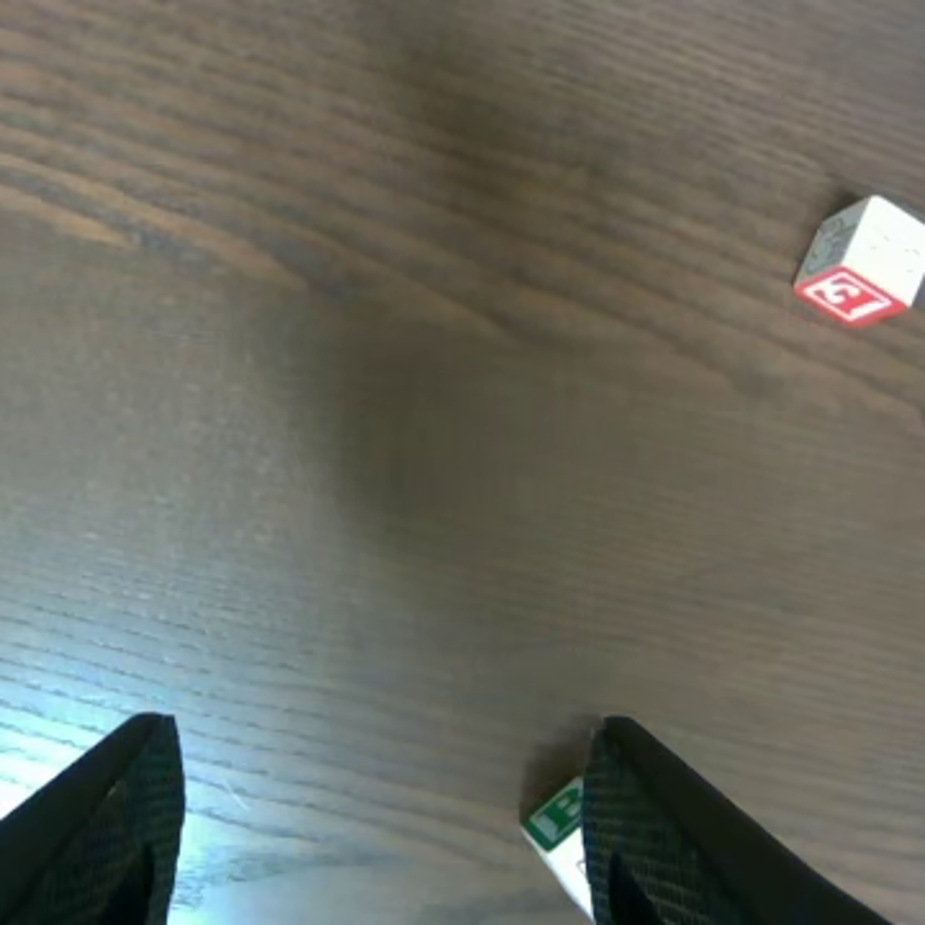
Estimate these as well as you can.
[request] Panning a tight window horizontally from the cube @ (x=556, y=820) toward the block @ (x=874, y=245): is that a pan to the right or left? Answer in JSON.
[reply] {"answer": "right"}
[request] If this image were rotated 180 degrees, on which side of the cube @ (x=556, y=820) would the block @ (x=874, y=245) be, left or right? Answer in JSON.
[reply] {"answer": "left"}
